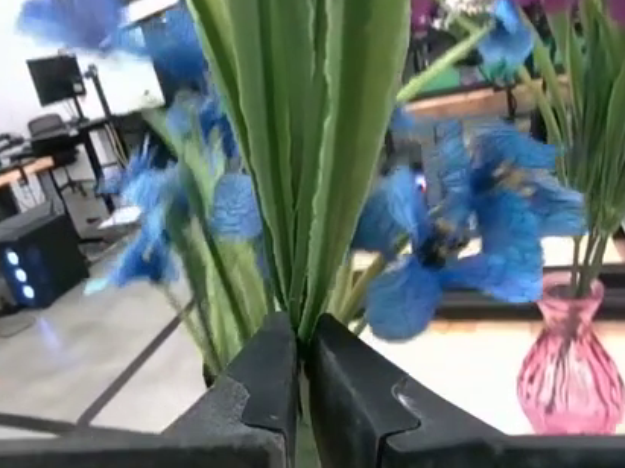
[request] From this vantage point, how far off is the spot at pixel (338, 336) in metres? Tell me briefly.
[reply] The depth is 0.09 metres.
[request] Tell me if the spot at pixel (2, 246) is beyond 1 metre from the camera.
[reply] Yep.
[request] Depth estimate for the spot at pixel (29, 251), please. (Unit: metres) Tell me briefly.
[reply] 2.84 metres or so.
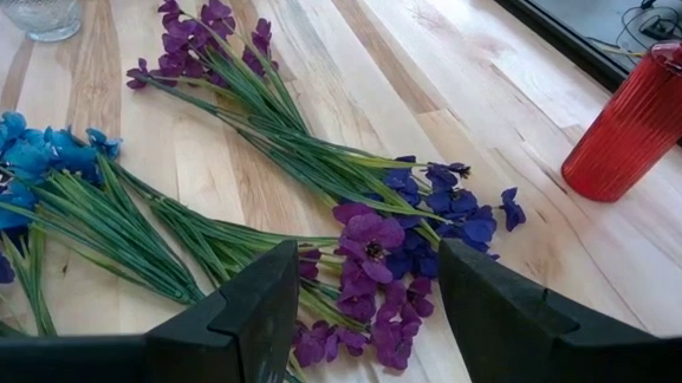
[request] From this vantage point, how far off is the spot at pixel (33, 86) in metres? Tell me briefly.
[reply] The depth is 0.37 metres.
[request] Tell me if the spot at pixel (34, 370) is beyond 0.08 metres from the camera.
[reply] Nope.
[request] Depth estimate for the spot at pixel (484, 375), please. (Unit: metres) Tell me briefly.
[reply] 0.08 metres or so.
